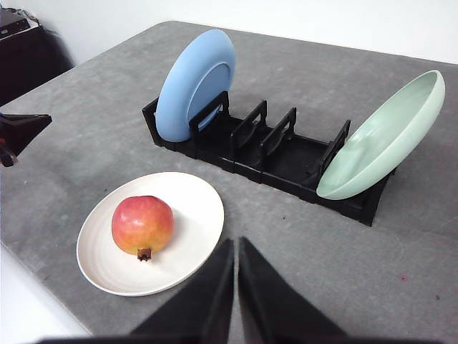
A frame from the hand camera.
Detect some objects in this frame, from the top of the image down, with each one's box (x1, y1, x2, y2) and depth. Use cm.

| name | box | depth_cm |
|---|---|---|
| blue plate | [155, 29, 235, 142] | 47.6 |
| light green plate | [316, 70, 445, 200] | 44.3 |
| black dish rack | [142, 91, 395, 226] | 53.3 |
| white plate | [77, 172, 224, 296] | 47.8 |

